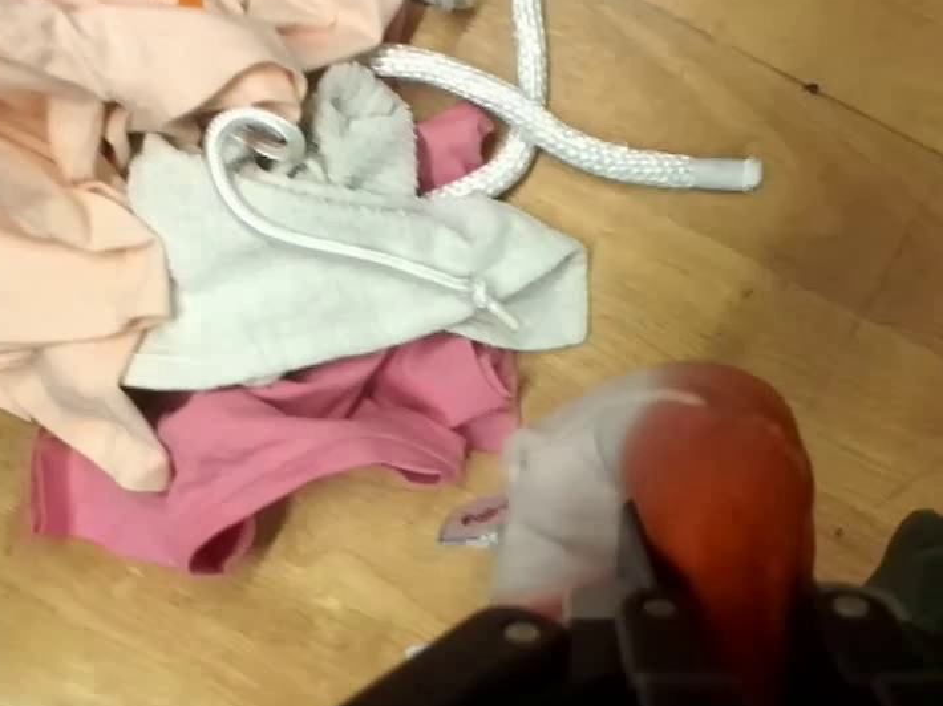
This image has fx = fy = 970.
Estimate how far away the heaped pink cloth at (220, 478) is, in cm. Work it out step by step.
Actual size ≈ 22.8 cm
Opposite edges: (34, 524), (513, 408)
Size in the image = sqrt((513 - 34)^2 + (524 - 408)^2) = 493 px
Depth = focal length * actual size / size in the image = 970 * 22.8 / 493 = 44.9 cm
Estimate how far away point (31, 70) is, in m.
0.338
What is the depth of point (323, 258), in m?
0.381
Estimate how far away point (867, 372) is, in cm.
43.7
